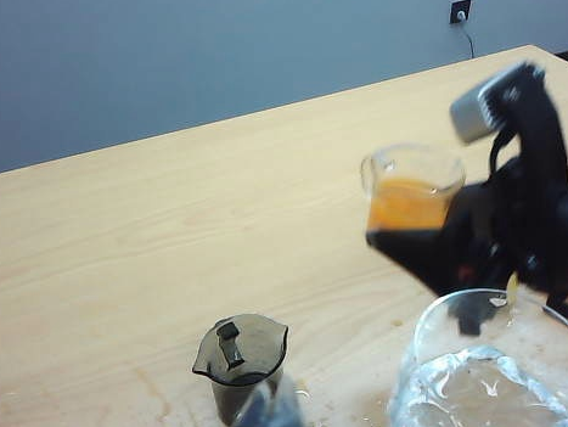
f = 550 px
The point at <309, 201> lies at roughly 60 centimeters from the camera.
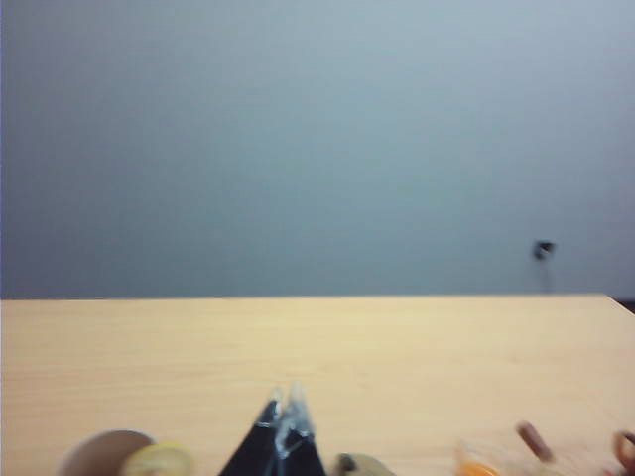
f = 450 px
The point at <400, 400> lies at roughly 59 centimeters from the camera.
